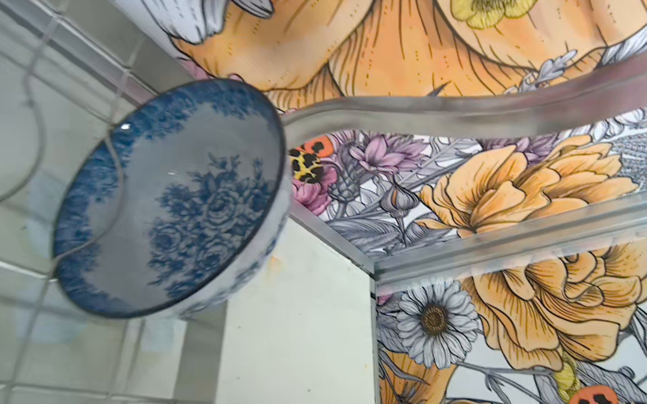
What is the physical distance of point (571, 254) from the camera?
1.540ft

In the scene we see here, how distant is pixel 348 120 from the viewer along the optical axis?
22.3 centimetres

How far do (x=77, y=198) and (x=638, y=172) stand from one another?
0.514m

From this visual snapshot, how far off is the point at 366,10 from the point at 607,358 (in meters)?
0.438

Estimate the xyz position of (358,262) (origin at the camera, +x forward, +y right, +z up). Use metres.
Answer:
(0.541, 0.053, -0.084)

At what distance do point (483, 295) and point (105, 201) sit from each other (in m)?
0.475

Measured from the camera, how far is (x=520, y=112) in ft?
0.510

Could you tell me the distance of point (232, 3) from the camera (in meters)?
0.262

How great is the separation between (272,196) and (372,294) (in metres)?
0.442

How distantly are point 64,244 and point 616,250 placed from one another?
1.812 ft

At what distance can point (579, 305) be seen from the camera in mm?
442

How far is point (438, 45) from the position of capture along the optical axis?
0.282 m

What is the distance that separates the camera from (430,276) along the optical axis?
0.557 m

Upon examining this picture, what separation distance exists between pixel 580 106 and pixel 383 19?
6.20 inches

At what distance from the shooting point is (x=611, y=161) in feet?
1.262

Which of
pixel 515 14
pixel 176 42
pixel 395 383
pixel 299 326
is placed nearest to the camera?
pixel 515 14

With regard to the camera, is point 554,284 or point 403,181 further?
point 554,284

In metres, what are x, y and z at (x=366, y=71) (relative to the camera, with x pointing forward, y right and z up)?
(0.303, 0.036, 0.096)

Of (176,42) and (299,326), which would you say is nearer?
(176,42)

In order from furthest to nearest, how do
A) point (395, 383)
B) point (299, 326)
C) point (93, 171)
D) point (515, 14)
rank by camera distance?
point (395, 383) > point (299, 326) > point (515, 14) > point (93, 171)

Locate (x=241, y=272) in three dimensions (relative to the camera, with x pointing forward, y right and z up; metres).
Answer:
(0.153, -0.032, -0.027)

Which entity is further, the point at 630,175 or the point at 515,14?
the point at 630,175

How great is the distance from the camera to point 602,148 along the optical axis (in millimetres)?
370
